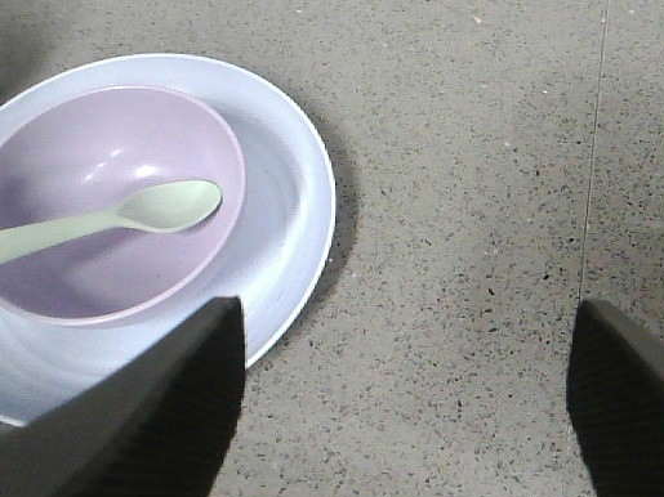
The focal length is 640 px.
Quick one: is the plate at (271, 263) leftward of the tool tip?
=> Yes
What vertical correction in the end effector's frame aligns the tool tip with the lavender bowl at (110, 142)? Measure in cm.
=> 3.7 cm down
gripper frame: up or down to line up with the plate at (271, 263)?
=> Down
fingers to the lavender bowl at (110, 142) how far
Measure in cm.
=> Approx. 30.5 cm
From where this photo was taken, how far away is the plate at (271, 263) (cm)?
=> Approx. 34.4 cm
